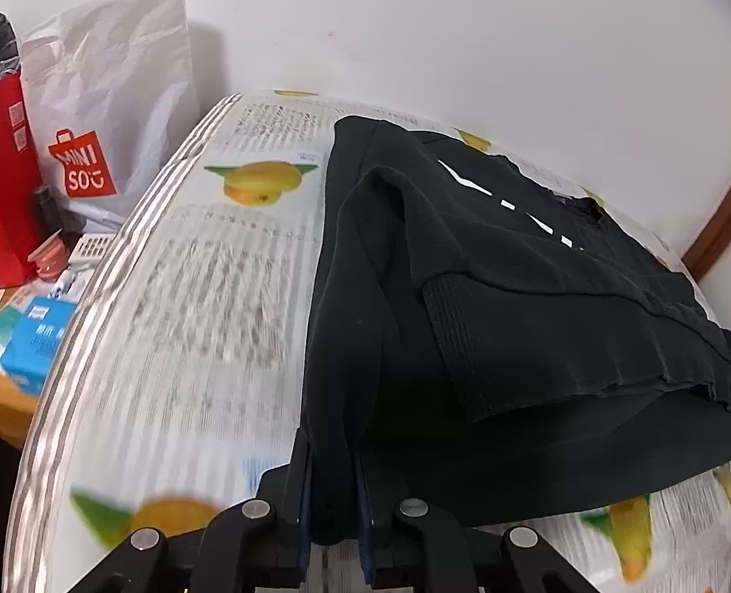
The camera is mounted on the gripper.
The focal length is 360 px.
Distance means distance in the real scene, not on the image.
Operator: Between pixel (68, 349) and pixel (162, 104), what's the distance?
Robot: It comes to 33.1 cm.
Operator: More than 3 cm between the camera and pixel (410, 549)? Answer yes or no.
Robot: Yes
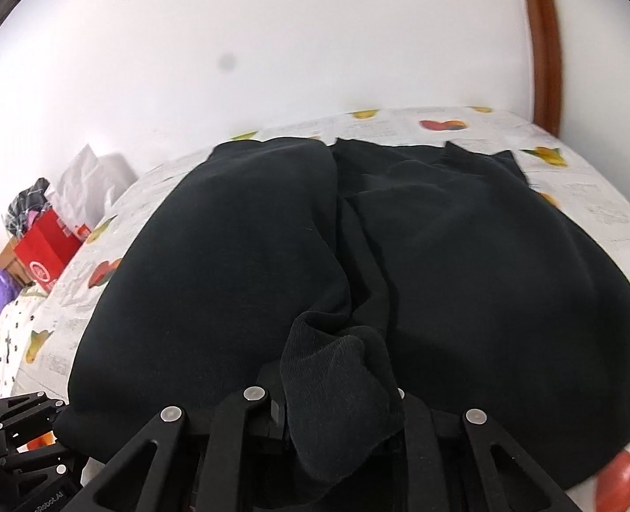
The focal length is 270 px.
Operator: Between pixel (476, 67) and pixel (276, 422), what's the distance?
Robot: It comes to 64.1 cm.
Operator: More than 80 cm between the camera and pixel (476, 67)? Answer yes or no.
Robot: No
